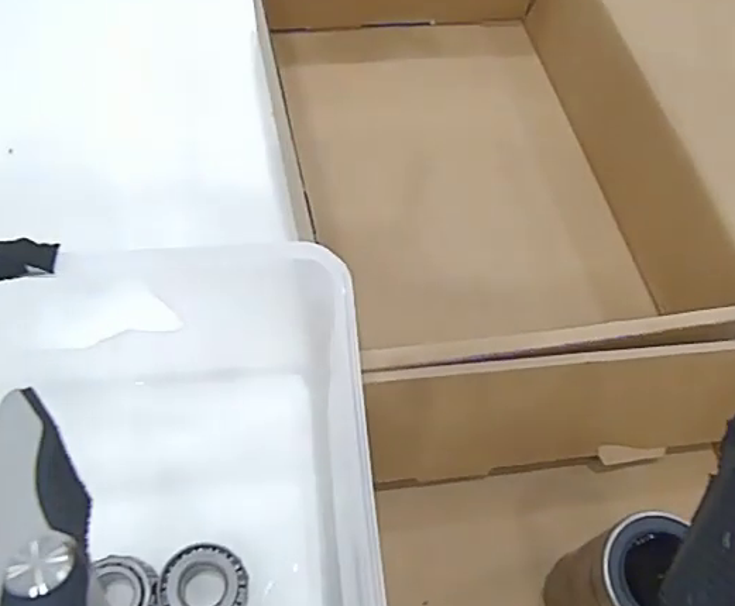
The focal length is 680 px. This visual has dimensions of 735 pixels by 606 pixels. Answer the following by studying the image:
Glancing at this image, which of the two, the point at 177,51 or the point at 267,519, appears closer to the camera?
the point at 267,519

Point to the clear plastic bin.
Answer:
(353, 431)

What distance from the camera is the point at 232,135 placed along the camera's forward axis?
0.45m

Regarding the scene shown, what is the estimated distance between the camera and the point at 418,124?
46.0cm

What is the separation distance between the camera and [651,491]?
328mm

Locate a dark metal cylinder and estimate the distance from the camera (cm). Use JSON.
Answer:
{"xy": [615, 601], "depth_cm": 23.6}

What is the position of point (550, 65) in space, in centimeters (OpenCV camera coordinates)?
(13.1, -17.3, 49.8)

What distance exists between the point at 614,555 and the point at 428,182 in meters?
0.26

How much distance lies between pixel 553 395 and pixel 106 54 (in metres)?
0.38

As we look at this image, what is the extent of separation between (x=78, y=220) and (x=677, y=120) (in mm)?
354

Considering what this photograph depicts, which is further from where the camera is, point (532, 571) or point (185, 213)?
point (185, 213)

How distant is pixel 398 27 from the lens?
0.51 meters

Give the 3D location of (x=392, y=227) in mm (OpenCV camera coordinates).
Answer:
(13, -44, 412)

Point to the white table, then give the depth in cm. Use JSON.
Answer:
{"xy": [71, 51], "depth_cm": 48.1}

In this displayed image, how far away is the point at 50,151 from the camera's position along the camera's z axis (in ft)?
1.42

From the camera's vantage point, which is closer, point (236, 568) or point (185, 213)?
point (236, 568)

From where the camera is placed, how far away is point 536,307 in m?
0.39

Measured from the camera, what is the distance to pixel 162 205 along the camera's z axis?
1.365 ft

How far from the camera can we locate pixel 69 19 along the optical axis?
49.8 cm

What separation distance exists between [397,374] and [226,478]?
0.347 feet
